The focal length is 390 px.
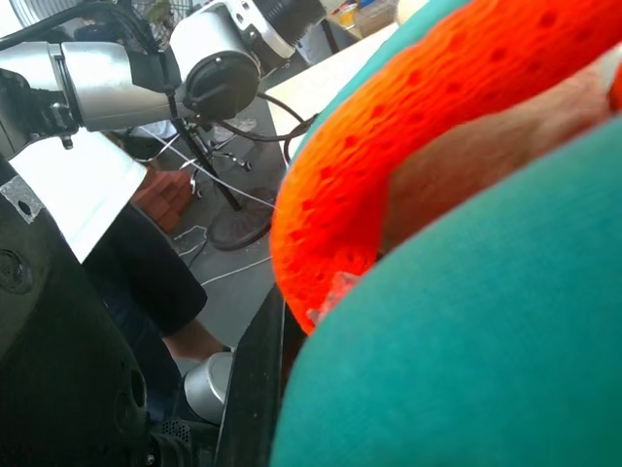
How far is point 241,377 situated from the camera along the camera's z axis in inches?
2.56

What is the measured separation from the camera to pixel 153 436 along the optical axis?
11.90 inches

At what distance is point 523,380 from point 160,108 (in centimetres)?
31.1

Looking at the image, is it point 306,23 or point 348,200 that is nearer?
point 348,200

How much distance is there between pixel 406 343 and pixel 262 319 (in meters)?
0.029

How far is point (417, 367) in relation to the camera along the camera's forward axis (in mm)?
48

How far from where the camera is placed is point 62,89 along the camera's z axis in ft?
0.883

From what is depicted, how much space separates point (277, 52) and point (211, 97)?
0.205 ft

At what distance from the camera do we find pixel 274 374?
6.1 centimetres

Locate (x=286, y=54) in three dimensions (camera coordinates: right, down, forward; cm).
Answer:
(-1.5, -14.0, 30.0)

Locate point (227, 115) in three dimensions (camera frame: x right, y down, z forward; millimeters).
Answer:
(-65, -98, 317)

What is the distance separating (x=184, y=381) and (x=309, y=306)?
0.431 m

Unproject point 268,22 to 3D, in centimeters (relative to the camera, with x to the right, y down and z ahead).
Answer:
(-2.7, -15.5, 28.0)

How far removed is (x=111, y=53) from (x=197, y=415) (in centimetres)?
35.9

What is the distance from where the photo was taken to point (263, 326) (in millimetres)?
68

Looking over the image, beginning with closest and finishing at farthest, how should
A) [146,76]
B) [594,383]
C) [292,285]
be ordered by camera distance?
[594,383], [292,285], [146,76]

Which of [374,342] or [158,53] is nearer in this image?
[374,342]

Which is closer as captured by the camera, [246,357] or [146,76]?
[246,357]

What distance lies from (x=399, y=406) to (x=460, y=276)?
0.018 metres

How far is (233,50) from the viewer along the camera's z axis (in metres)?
0.280

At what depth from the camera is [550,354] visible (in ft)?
0.149

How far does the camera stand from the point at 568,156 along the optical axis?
4.7cm

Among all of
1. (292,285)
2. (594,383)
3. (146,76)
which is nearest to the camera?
(594,383)
